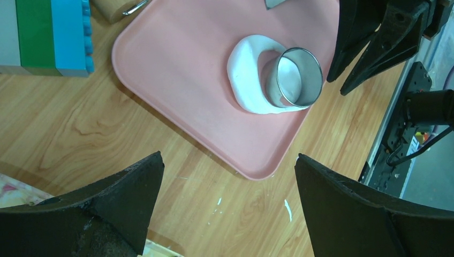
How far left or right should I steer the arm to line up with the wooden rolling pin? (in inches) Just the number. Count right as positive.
-3.8

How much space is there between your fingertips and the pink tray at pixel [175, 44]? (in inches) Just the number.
5.9

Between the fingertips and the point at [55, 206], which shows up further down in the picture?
the point at [55, 206]

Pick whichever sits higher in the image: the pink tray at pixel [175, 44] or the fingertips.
the pink tray at pixel [175, 44]

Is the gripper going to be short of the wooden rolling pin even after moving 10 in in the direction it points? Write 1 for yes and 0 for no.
0

